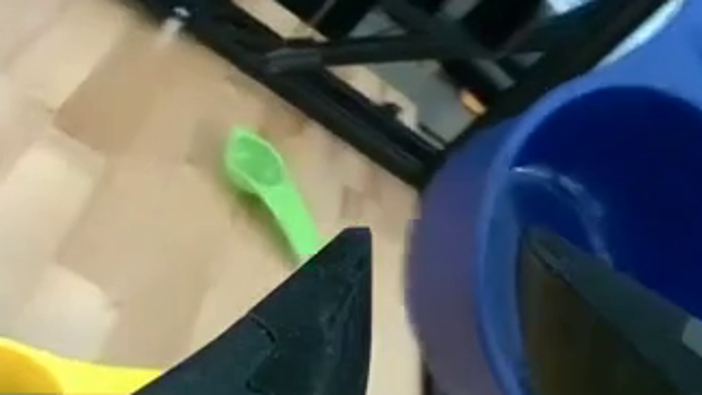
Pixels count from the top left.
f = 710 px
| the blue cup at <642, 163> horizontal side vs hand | Right. |
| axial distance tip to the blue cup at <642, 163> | 52 mm. |
